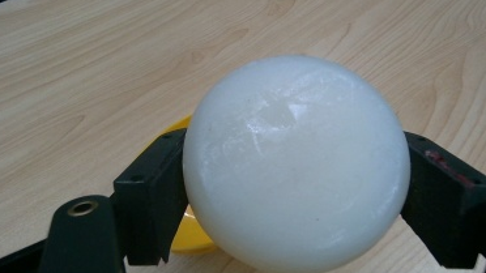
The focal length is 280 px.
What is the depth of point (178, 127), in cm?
16.3
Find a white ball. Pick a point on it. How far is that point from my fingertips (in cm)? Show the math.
Where the fingertips would meet: at (285, 149), depth: about 11.4 cm
White ball: at (297, 157), depth: about 6.5 cm
Forward = object depth - fingertip depth = 6.5 - 11.4 = -4.9 cm
Right of the fingertips: about -0.1 cm
Down from the fingertips: about -0.1 cm
Straight-line distance = sqrt(forward^2 + right^2 + down^2) = sqrt((-4.9)^2 + (-0.1)^2 + (-0.1)^2) = 4.9 cm
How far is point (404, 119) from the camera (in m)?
0.233
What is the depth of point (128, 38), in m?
0.266
